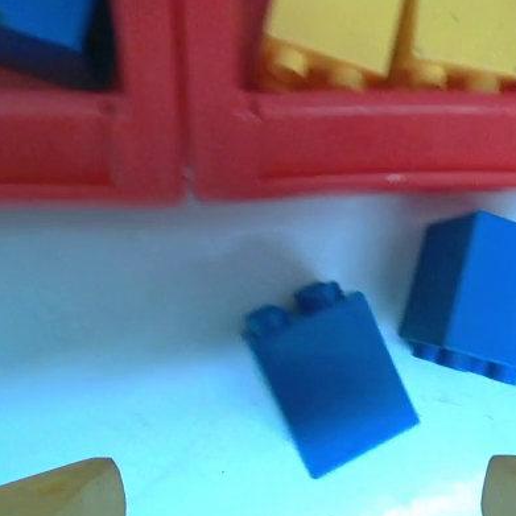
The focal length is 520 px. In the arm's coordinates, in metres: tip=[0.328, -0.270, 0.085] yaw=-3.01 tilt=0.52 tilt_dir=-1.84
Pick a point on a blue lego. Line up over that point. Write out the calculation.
Blue lego: pixel (3, 15)
Where the gripper would land: (254, 411)
Offset right in the picture ≈ -0.060 m
Offset up in the picture ≈ 0.097 m
Picture right, in the arm's axes = (cos(yaw), sin(yaw)) = (cos(-3.01), sin(-3.01)) = (-0.991, -0.131)
Picture up, in the arm's axes = (-sin(yaw), cos(yaw)) = (0.131, -0.991)
Move = offset right × picture right + offset up × picture up = -0.060 × (-0.991, -0.131) + 0.097 × (0.131, -0.991) = (0.072, -0.088) m
Target = tip + move = (0.328, -0.270) + (0.072, -0.088) = (0.400, -0.358) m
Length of the move = √(0.072² + (-0.088)²) = 0.114 m
Lined up before moving (within 0.02 m)? 0.114 ≥ 0.02, so no
